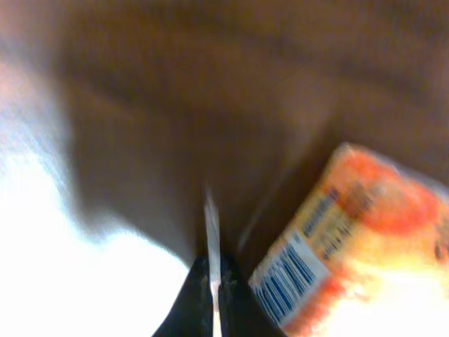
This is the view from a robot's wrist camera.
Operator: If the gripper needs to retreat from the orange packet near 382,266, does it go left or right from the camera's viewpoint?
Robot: Left.
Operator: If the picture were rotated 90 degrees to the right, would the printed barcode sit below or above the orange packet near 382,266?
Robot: Above.
